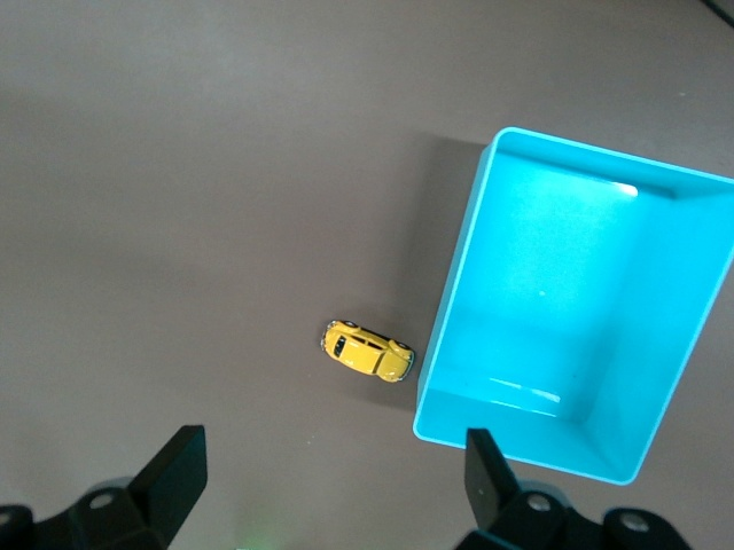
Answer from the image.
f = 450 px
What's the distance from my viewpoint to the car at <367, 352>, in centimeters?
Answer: Estimated at 51.8 cm.
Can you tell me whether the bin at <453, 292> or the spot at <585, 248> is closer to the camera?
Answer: Closer: the bin at <453, 292>
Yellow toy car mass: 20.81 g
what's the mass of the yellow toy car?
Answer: 20.81 g
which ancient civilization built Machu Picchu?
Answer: The Inca
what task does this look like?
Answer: Probably putting the toy car in the bin
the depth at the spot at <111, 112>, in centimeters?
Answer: 50.2 cm or so.
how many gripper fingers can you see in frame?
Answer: Two gripper fingers are visible.
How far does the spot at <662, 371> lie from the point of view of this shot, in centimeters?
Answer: I'd estimate 44.1 cm.
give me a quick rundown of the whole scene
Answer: A small yellow toy car sits on a plain grey-brown surface, just left of an empty bright blue bin. Two black gripper fingers come in from the bottom edge, and a bit of dark cable shows in the top right corner.
